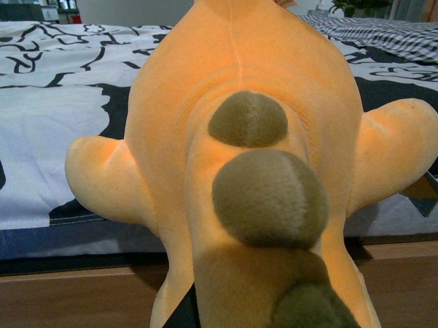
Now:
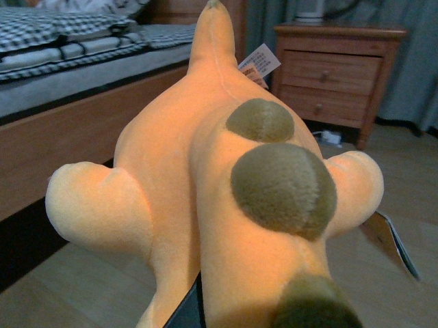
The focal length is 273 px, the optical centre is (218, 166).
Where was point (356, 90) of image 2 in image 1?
hidden
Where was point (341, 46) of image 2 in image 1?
hidden
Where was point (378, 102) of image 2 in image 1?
hidden
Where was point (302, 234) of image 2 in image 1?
on the gripper
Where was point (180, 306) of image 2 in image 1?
on the gripper
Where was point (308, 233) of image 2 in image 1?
on the gripper
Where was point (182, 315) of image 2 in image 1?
on the gripper
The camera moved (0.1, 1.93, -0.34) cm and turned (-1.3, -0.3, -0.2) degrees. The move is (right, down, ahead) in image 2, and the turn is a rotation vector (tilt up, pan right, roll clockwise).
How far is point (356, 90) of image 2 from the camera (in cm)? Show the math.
Match in image 1: hidden, so can't triangulate
Estimated depth ≈ 123.8 cm
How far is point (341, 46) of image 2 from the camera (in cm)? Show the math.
Match in image 1: hidden, so can't triangulate
Estimated depth ≈ 118.3 cm
